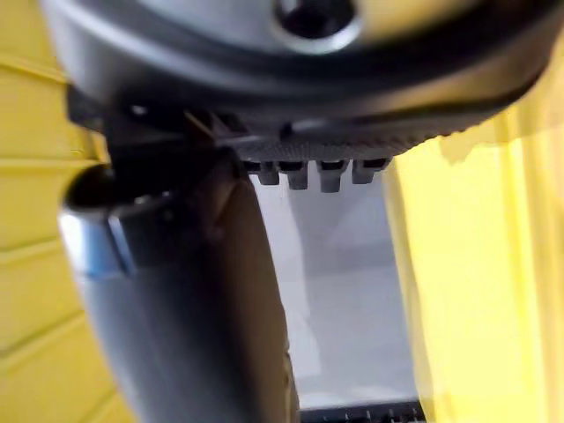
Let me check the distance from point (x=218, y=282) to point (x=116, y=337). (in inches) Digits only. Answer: 1.1
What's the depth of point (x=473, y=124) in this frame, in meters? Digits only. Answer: 0.062
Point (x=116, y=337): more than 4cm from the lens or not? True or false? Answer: True
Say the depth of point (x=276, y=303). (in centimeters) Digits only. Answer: 7.7
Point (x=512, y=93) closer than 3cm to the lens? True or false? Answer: False
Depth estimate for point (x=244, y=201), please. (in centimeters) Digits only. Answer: 6.2
